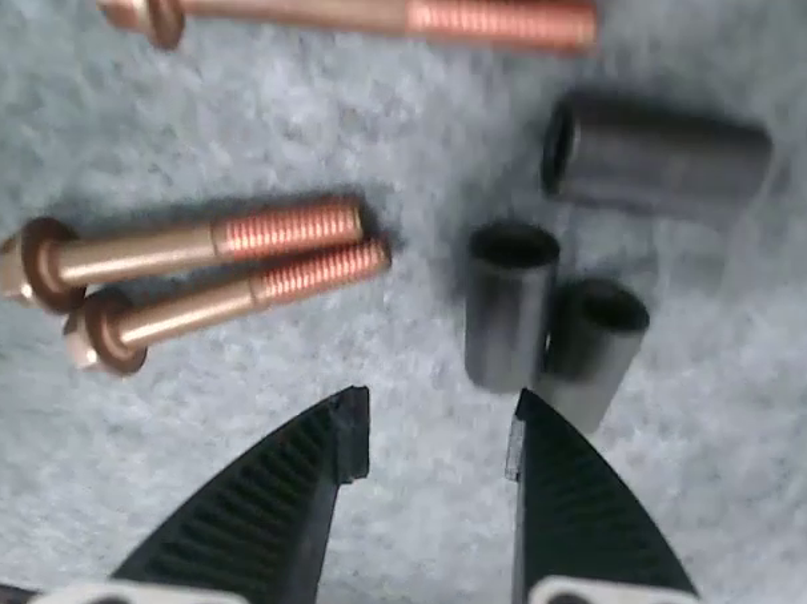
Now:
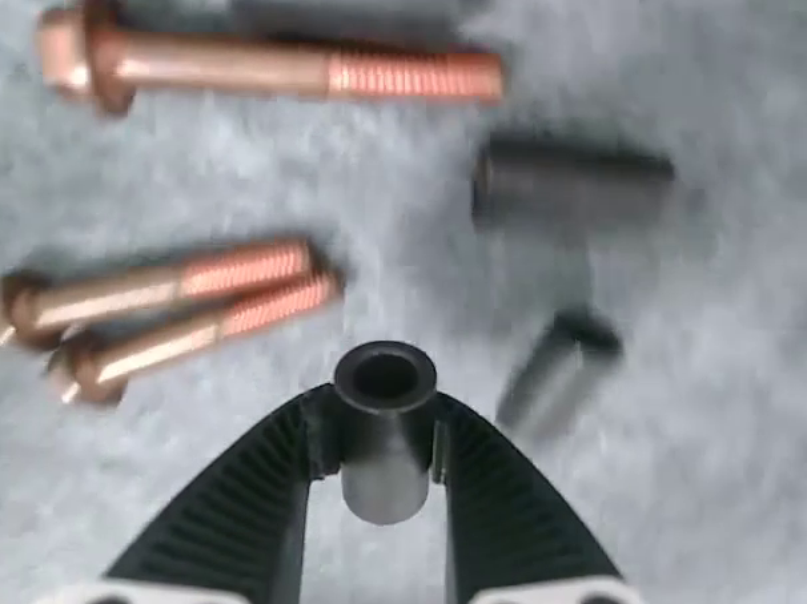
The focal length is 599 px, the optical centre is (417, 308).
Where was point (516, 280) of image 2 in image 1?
[575, 256]
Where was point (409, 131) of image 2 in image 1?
[482, 84]
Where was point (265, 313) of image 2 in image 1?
[306, 277]
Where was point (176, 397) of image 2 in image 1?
[197, 364]
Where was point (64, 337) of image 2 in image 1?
[87, 294]
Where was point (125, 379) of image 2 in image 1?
[146, 345]
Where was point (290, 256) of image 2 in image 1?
[339, 218]
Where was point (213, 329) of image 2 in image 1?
[248, 294]
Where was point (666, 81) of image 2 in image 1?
[768, 45]
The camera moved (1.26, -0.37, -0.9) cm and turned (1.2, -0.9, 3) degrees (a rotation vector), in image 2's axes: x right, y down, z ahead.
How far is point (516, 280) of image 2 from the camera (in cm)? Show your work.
Match in image 1: (575, 256)
Lens distortion: small
Corrected for the turn = (575, 256) rotated by (-1.2, 0.9, -3) degrees = (582, 260)
Disparity in x = 582 - 516 = 66 px
Pixels from centre = 582 - 417 = 165 px
Depth = (focal length * move right - pixels from centre * move ahead) / disparity = (599 * 1.26 - 165 * (-0.9)) / 66 = (754.74 - (-148.5)) / 66 = 903.24 / 66 = 13.7 cm
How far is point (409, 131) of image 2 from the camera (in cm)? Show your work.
Match in image 1: (482, 84)
Lens distortion: small
Corrected for the turn = (482, 84) rotated by (-1.2, 0.9, -3) degrees = (480, 95)
Disparity in x = 480 - 409 = 71 px
Pixels from centre = 480 - 417 = 63 px
Depth = (focal length * move right - pixels from centre * move ahead) / disparity = (599 * 1.26 - 63 * (-0.9)) / 71 = (754.74 - (-56.7)) / 71 = 811.44 / 71 = 11.4 cm
